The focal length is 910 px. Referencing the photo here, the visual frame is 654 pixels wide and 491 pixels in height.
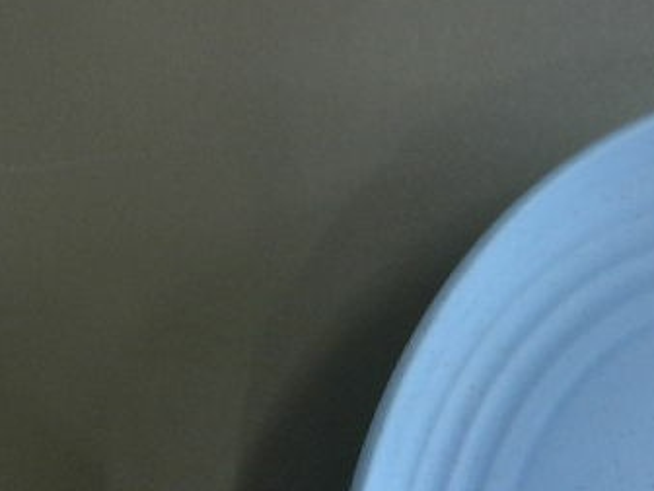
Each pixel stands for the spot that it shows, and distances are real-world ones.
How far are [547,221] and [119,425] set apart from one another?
9.2 centimetres

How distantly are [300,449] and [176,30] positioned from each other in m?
0.090

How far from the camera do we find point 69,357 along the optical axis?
0.570 feet

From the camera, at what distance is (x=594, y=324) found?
197 millimetres

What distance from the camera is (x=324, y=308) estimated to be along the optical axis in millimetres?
190

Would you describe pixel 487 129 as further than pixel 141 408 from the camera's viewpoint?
Yes

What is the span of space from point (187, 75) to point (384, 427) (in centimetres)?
8.1

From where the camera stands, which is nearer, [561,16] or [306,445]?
[306,445]

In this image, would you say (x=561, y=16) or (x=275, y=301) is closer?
(x=275, y=301)

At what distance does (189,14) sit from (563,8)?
0.292 ft

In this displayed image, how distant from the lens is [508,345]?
18.5 centimetres

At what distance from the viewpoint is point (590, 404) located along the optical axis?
0.198 m

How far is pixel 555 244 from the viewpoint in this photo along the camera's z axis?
7.20 inches

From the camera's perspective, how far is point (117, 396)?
176 mm

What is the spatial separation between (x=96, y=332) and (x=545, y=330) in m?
0.091

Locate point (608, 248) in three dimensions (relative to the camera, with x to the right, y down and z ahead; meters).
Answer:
(0.059, 0.001, 0.193)

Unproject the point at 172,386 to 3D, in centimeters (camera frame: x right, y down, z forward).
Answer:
(-3.1, 2.8, 17.9)

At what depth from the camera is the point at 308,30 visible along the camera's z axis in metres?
0.194

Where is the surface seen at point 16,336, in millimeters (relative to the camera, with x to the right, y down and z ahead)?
(-59, 17, 171)

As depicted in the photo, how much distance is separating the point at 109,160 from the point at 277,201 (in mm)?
35

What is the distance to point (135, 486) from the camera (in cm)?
17.5
